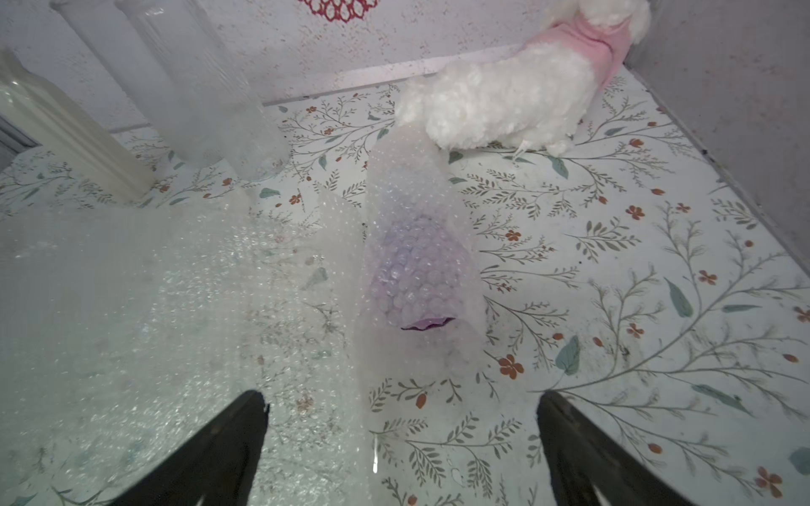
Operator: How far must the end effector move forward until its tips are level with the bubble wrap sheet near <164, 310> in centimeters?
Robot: 19.3 cm
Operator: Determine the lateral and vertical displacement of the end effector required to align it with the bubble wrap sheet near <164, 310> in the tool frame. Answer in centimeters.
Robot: Left 27.1 cm, down 11.4 cm
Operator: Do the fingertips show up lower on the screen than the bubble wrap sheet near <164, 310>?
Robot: Yes
